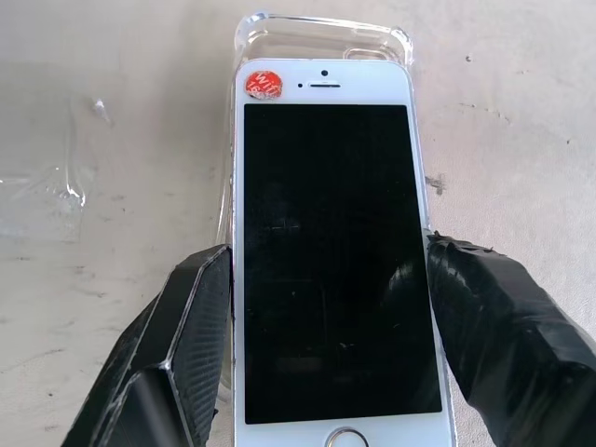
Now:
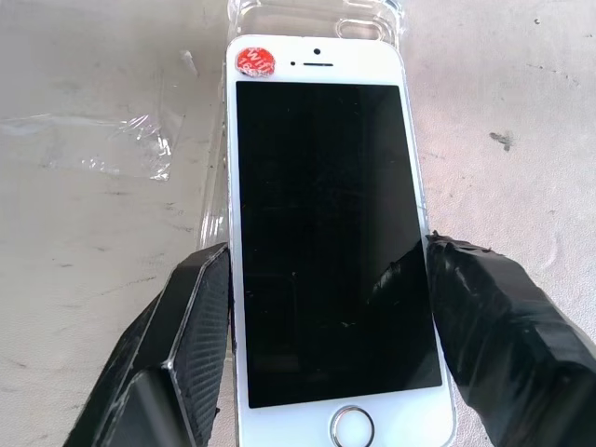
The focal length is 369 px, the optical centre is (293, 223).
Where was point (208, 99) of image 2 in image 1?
[123, 151]
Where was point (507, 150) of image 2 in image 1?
[439, 194]
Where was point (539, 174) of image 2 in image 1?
[472, 218]
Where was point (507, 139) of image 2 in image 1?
[439, 182]
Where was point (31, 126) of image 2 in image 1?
out of view
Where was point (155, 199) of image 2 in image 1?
[63, 263]
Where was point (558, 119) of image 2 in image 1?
[491, 159]
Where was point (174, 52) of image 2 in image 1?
[88, 102]
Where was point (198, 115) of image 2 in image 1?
[112, 169]
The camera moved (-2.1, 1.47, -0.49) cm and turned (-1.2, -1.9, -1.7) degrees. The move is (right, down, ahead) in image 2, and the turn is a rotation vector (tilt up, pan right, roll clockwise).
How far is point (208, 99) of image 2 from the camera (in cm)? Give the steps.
In image 1: (123, 151)
Lens distortion: small
Corrected for the turn = (123, 151) rotated by (1.2, 1.9, 1.7) degrees = (139, 139)
Shift in x = 139 − 208 = -69 px
Pixels from centre = 139 − 293 = -154 px
Depth = (focal length × move right − pixels from centre × move ahead) ÷ shift = (369 × (-2.1) − (-154) × (-0.49)) ÷ (-69) = (-774.9 − 75.46) ÷ (-69) = -850.36 ÷ (-69) = 12.3 cm
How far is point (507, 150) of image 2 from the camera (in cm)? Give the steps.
In image 1: (439, 194)
Lens distortion: small
Corrected for the turn = (439, 194) rotated by (1.2, 1.9, 1.7) degrees = (455, 190)
Shift in x = 455 − 507 = -52 px
Pixels from centre = 455 − 293 = 162 px
Depth = (focal length × move right − pixels from centre × move ahead) ÷ shift = (369 × (-2.1) − 162 × (-0.49)) ÷ (-52) = (-774.9 − (-79.38)) ÷ (-52) = -695.52 ÷ (-52) = 13.4 cm
